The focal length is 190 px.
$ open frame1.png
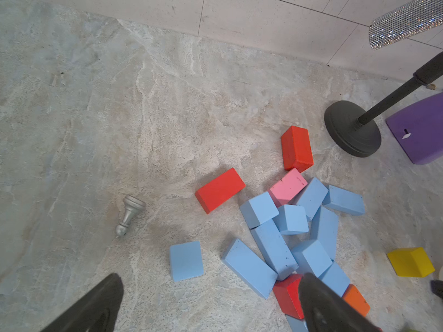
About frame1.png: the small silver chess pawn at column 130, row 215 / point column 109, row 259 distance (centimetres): 4
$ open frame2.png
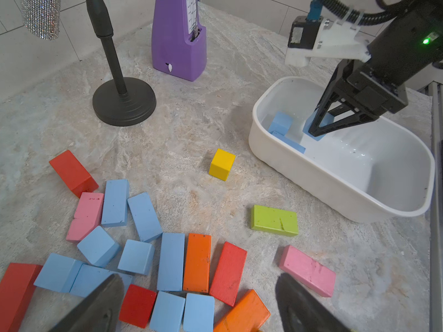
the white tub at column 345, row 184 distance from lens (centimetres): 24
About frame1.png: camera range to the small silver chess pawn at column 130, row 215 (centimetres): 19
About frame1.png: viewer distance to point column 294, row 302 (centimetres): 18
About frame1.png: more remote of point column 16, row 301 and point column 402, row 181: point column 402, row 181
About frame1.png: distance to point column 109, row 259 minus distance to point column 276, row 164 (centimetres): -11
